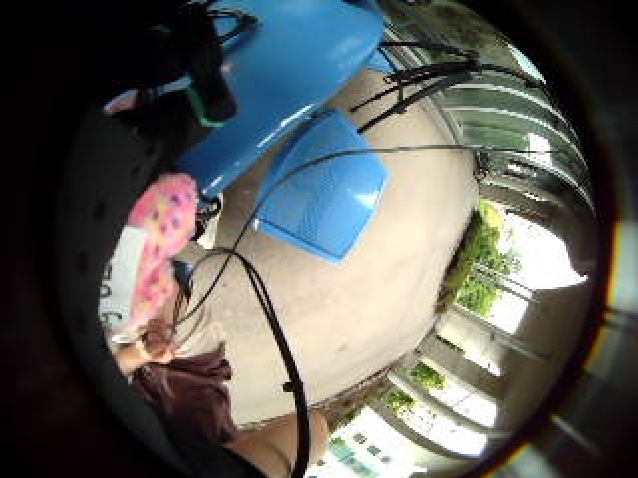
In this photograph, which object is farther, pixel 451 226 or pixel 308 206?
pixel 451 226

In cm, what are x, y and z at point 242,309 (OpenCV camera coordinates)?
(-57.4, 55.9, 89.8)

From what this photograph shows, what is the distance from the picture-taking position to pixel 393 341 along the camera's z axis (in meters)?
2.74

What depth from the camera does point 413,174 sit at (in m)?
1.42

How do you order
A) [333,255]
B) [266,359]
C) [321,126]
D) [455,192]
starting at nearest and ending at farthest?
[321,126] → [333,255] → [266,359] → [455,192]

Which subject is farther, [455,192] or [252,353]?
[455,192]

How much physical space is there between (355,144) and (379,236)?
1063 mm

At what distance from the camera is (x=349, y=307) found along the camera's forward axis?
1.47 metres

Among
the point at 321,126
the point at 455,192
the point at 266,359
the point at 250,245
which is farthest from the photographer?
the point at 455,192

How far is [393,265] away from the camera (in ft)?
5.46

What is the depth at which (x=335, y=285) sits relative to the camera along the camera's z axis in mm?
1268

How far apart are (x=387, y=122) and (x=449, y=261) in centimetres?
391.9

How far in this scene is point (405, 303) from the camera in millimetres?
2263

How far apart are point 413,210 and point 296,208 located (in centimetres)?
159.5

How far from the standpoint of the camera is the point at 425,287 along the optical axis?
8.520 feet

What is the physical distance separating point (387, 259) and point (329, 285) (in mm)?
741

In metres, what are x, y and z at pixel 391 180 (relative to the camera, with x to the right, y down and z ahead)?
(0.622, -0.461, 1.269)

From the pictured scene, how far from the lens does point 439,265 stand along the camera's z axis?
2723mm

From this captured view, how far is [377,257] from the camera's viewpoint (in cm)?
145.2

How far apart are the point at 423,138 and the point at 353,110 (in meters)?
1.17

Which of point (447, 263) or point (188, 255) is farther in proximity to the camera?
point (447, 263)

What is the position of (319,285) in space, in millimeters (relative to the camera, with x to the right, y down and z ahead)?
(-32, 450, 1175)

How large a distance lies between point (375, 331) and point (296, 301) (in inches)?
68.71
